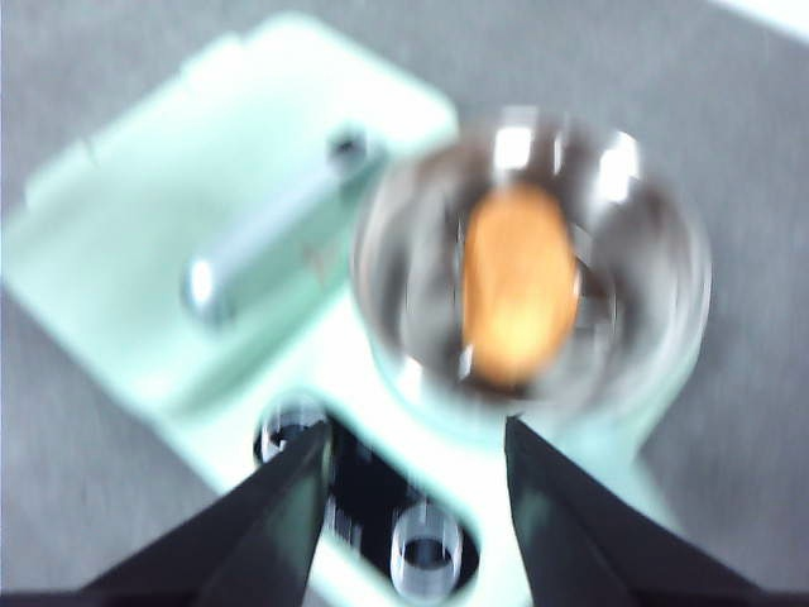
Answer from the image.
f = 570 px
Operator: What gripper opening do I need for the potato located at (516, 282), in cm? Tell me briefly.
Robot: In reality, the potato located at (516, 282) is 5.3 cm wide.
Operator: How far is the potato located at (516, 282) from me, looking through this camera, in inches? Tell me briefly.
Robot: The camera is separated from the potato located at (516, 282) by 9.9 in.
